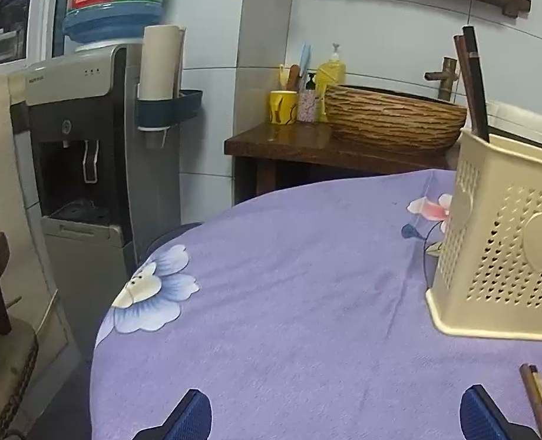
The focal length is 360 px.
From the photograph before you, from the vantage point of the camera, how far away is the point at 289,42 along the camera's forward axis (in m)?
1.172

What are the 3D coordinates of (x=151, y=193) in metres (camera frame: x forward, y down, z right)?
(0.900, -0.077, -0.307)

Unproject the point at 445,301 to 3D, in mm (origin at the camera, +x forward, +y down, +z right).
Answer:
(257, 62, 137)

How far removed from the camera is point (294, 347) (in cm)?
24.3

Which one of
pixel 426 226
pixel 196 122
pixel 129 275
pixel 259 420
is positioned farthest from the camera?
pixel 196 122

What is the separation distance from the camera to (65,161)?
809 mm

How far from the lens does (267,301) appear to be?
0.951 feet

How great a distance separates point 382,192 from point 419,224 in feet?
0.357

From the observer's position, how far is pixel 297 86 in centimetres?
115.3

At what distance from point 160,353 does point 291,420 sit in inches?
4.15

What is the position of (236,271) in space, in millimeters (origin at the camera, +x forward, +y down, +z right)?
(328, 46, -32)

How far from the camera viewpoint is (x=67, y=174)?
2.698 ft

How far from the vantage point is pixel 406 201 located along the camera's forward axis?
503mm

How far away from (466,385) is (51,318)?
1.115 meters

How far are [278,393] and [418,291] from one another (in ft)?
0.554

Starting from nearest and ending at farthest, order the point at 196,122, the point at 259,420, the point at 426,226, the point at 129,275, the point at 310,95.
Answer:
the point at 259,420, the point at 426,226, the point at 129,275, the point at 196,122, the point at 310,95

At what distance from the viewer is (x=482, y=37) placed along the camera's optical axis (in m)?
0.956

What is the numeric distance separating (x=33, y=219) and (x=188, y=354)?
34.45 inches

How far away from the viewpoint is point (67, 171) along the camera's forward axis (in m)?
0.817

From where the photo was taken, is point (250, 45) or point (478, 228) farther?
point (250, 45)

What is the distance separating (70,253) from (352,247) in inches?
32.00

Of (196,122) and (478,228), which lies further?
(196,122)

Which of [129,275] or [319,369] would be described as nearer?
[319,369]
